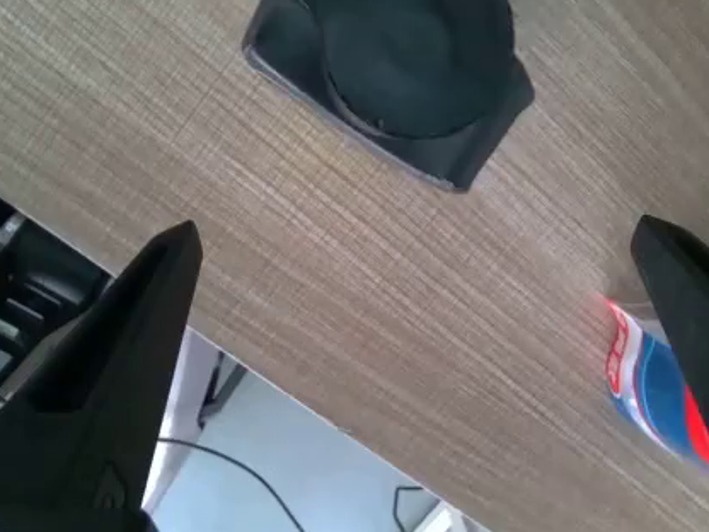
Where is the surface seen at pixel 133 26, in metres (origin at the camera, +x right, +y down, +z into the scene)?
(-0.083, -0.091, 0.214)

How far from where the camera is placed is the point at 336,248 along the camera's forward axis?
0.777 feet

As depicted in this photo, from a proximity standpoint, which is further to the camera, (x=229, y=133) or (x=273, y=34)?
(x=229, y=133)

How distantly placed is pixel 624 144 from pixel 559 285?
6.6 centimetres

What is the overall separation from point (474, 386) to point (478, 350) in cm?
1.8

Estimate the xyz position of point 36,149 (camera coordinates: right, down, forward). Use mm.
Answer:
(-124, -46, 222)

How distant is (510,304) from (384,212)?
7.1cm

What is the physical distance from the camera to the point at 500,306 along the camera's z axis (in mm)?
247

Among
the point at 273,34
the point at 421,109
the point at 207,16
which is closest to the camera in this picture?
the point at 421,109

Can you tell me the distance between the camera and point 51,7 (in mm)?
211

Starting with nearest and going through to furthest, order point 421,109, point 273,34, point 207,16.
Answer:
point 421,109 → point 273,34 → point 207,16

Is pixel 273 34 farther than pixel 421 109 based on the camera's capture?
Yes

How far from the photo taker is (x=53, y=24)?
0.696 feet

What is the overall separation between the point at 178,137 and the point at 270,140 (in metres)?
0.04

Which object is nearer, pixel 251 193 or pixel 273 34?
pixel 273 34

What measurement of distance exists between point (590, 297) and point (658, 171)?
0.203 ft

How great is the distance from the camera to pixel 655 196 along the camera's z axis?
0.24m

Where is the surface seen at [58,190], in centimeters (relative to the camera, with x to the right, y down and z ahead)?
(-11.7, -3.0, 22.5)

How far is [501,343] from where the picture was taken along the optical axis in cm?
25.1

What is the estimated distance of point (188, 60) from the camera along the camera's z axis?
0.22m

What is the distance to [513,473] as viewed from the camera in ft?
0.88

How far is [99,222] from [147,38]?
0.245 feet

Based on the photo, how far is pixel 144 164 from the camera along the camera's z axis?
22.5 centimetres
